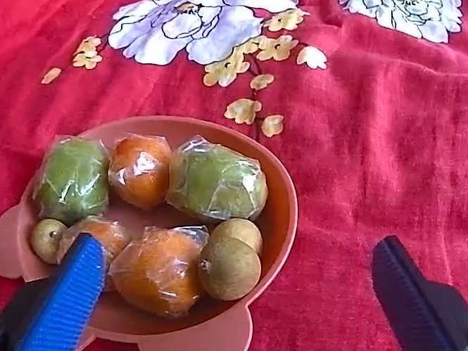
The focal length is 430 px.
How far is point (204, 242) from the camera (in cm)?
18.7
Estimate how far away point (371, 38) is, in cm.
29.2
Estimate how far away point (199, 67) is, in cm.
30.5
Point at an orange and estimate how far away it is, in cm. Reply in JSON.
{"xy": [138, 160], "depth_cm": 22.1}
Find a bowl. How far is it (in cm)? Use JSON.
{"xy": [197, 348], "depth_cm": 15.7}
